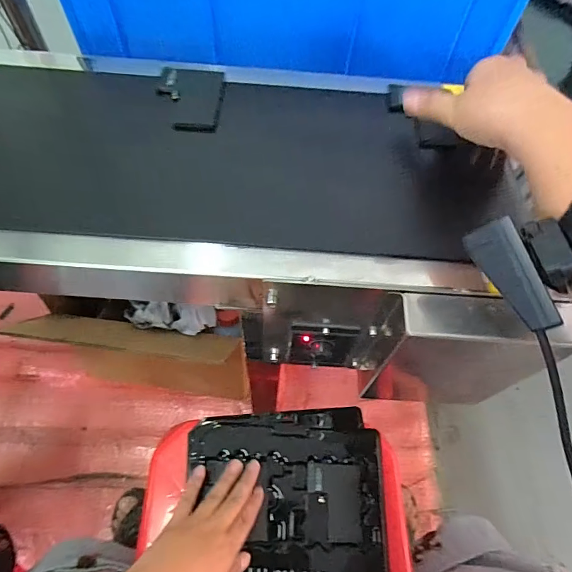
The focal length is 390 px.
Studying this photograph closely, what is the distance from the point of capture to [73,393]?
3.240ft

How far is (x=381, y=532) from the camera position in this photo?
429 mm

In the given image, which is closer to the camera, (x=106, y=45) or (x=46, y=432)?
(x=106, y=45)

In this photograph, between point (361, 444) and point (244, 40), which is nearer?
point (361, 444)

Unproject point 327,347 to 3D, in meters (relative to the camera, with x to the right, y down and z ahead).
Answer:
(0.037, 0.055, 0.356)

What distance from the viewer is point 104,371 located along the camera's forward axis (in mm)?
1015

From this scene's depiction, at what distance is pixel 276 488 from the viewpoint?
0.441 m

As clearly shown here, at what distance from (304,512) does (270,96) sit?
0.436m

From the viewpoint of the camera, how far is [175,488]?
45.6 cm

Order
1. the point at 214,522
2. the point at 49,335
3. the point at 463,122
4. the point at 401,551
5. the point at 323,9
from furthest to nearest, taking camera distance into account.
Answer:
the point at 49,335, the point at 323,9, the point at 401,551, the point at 214,522, the point at 463,122

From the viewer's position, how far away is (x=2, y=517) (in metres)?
0.861

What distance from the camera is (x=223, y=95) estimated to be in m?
0.379

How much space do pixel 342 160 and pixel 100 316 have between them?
0.593 meters

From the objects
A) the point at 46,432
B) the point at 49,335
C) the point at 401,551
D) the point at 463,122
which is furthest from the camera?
the point at 46,432

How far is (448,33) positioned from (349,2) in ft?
0.419

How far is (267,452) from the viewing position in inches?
18.08

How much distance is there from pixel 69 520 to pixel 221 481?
25.04 inches

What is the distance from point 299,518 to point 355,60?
1.867ft

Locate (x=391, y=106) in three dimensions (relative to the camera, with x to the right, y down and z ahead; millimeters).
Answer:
(100, -170, 373)

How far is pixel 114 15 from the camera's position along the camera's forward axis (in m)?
0.512

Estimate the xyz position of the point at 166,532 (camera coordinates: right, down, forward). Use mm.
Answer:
(-107, 221, 355)

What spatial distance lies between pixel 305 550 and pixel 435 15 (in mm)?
629

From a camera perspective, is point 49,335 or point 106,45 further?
point 49,335
